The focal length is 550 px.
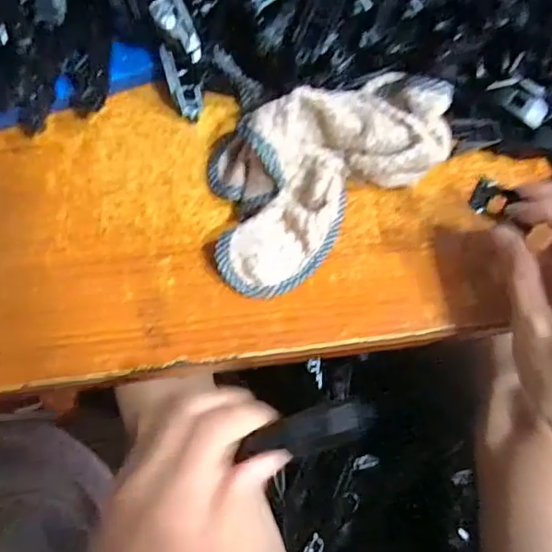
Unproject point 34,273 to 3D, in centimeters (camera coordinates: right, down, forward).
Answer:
(-14.6, -0.1, 33.3)

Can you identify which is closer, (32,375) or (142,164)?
(32,375)

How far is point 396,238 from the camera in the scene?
33.9 centimetres

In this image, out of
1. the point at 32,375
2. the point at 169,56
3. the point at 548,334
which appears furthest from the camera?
the point at 169,56

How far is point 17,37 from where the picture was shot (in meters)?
0.326

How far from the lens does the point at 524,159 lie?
1.152 feet

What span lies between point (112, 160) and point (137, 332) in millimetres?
118

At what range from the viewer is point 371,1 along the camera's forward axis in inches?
12.76

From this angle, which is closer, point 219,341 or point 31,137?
point 219,341

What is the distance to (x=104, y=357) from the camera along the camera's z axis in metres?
0.318

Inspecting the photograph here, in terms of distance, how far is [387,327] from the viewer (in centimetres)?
32.0

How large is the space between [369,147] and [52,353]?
0.732 ft

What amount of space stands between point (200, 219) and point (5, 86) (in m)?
0.151

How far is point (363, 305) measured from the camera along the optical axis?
325 millimetres

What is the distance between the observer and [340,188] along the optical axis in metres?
0.331

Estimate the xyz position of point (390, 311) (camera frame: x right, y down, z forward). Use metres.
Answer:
(0.067, 0.021, 0.323)

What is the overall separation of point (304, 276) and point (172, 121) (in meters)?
0.138

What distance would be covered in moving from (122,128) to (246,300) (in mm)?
146

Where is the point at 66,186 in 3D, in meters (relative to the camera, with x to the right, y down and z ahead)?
(-0.134, -0.058, 0.353)

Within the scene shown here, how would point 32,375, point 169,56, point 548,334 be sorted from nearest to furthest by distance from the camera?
1. point 548,334
2. point 32,375
3. point 169,56

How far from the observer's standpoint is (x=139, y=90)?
37.4cm

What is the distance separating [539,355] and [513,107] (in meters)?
0.159
